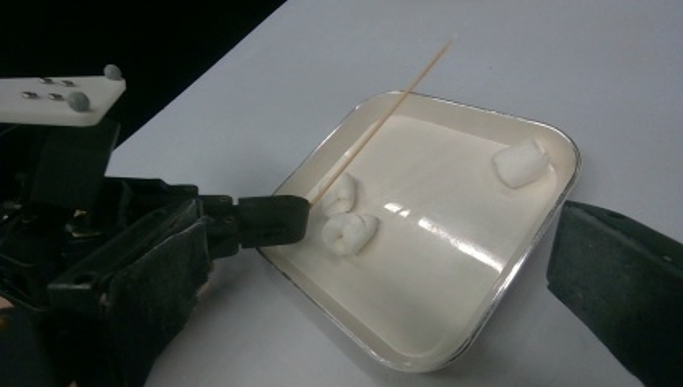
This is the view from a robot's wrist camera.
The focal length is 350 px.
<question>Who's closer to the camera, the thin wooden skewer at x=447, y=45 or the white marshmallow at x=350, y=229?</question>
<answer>white marshmallow</answer>
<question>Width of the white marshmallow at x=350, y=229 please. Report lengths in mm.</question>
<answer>31</answer>
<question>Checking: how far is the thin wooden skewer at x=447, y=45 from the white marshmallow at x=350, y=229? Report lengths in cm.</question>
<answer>18.8</answer>
